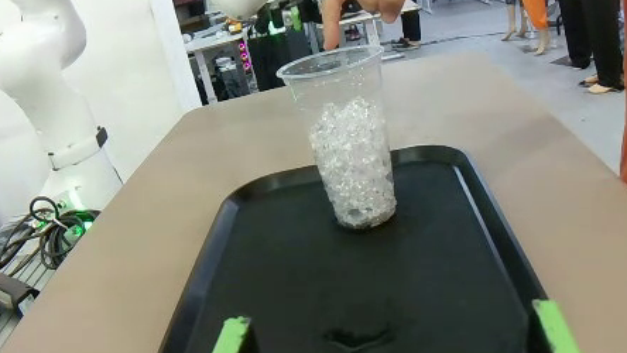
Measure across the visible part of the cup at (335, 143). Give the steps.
Real span ≈ 14.5 cm
Opposite edges: (328, 53), (343, 225)
Apparent span = √((343 - 328)² + (225 - 53)²) = 173 px
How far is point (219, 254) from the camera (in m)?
0.450
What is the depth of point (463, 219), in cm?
41.0
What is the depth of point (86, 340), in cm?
36.7
